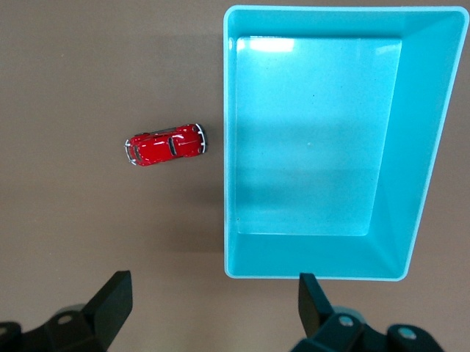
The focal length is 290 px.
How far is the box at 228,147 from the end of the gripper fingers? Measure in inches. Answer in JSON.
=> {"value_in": 7.6}
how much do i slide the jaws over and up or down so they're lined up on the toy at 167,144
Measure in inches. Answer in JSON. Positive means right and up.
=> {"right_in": -3.2, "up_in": 3.1}
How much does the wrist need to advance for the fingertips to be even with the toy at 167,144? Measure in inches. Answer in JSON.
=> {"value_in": 9.0}
